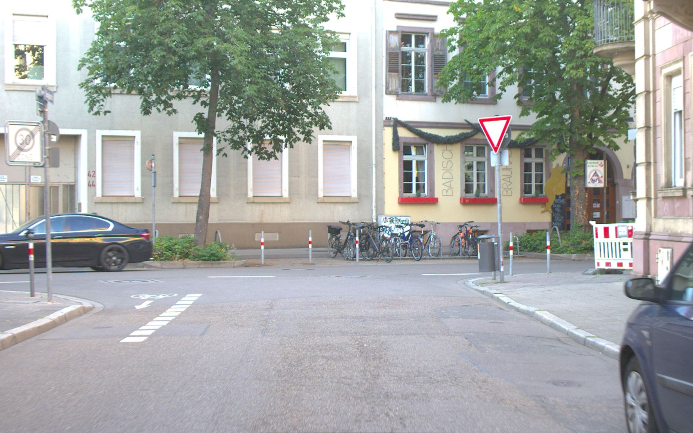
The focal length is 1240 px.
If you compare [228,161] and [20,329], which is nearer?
[20,329]

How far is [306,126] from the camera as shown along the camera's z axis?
36776 millimetres

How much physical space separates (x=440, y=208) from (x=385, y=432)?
3560 centimetres

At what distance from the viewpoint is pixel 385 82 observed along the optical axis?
42679 mm

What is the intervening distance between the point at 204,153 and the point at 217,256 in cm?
762

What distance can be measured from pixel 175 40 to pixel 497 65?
11.5 metres

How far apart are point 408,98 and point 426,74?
1337mm

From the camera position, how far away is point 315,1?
113ft

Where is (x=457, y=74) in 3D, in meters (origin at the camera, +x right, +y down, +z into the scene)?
(3.69, -4.47, 40.39)

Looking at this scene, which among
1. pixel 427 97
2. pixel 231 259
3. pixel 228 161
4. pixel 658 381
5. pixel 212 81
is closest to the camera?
pixel 658 381

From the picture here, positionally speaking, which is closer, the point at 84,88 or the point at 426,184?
the point at 84,88

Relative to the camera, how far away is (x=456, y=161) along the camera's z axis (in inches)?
1727

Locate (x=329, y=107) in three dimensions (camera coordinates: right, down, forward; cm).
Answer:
(-42, -299, 3551)

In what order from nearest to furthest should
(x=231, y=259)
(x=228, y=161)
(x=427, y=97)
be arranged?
1. (x=231, y=259)
2. (x=228, y=161)
3. (x=427, y=97)

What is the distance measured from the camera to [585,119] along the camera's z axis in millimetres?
38600

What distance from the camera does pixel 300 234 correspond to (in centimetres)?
4149

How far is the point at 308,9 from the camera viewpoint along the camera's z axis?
3417 cm

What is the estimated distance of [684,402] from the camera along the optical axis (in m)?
6.43

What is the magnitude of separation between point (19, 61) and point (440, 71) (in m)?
14.6

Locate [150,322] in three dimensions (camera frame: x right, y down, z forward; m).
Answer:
(-2.62, 1.48, 16.72)

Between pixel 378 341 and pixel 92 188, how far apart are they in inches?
1052

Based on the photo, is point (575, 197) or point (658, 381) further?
point (575, 197)

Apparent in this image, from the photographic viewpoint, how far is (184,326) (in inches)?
633
